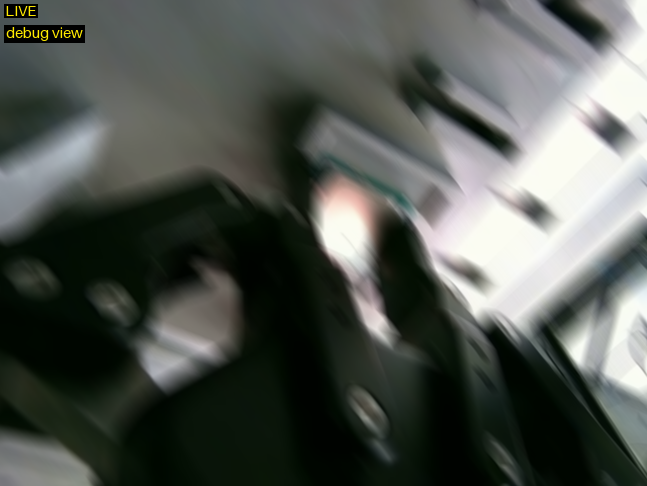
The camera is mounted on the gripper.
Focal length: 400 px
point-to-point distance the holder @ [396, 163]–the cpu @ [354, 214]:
2.4 centimetres
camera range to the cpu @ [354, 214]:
14.9 centimetres
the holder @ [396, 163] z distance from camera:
14.0 centimetres
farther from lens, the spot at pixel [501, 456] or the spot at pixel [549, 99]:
The spot at pixel [549, 99]
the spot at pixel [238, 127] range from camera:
14.6 centimetres
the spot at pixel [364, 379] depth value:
6.9 centimetres
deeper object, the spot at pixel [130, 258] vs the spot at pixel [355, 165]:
The spot at pixel [355, 165]
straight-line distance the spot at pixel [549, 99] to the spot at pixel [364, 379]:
12.4 centimetres
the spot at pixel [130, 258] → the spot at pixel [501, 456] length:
7.5 centimetres
